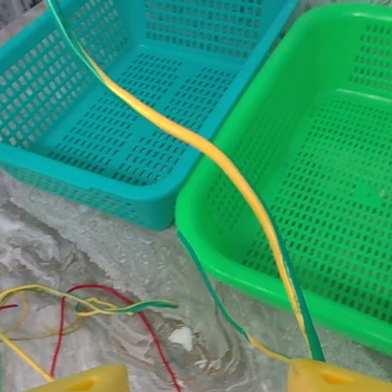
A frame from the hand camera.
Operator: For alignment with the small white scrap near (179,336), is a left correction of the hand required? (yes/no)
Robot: Yes.
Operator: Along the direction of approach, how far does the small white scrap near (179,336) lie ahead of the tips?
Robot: The small white scrap near (179,336): 0.203 m.
